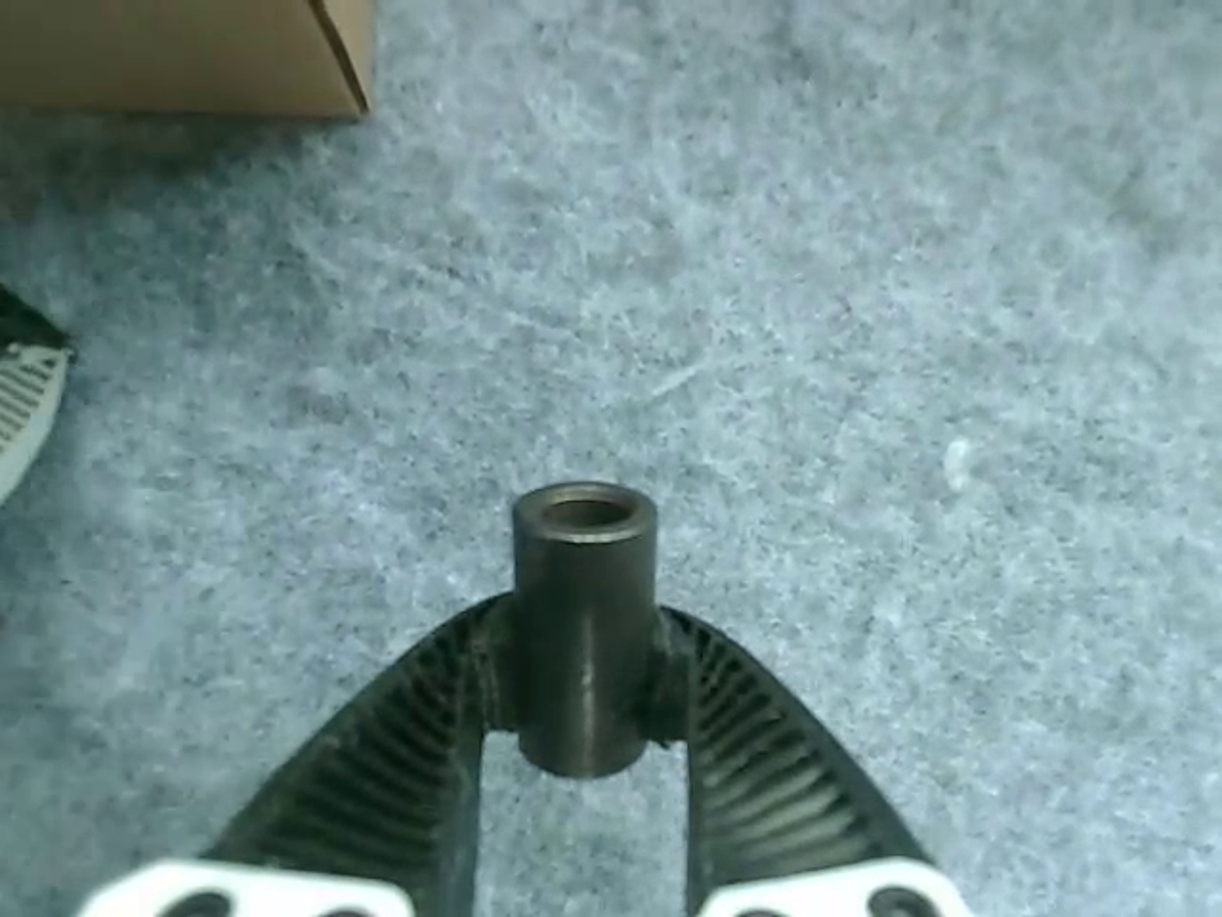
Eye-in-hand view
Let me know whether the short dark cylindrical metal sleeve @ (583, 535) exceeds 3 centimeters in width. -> no
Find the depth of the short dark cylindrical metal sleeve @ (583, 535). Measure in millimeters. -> It's 102 millimeters away.
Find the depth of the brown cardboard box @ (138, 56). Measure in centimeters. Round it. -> 13 centimeters, roughly.
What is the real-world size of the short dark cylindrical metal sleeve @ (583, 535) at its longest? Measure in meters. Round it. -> I'd guess 0.04 meters.
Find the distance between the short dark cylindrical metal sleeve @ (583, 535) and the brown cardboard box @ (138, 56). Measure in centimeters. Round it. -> I'd say 10 centimeters.
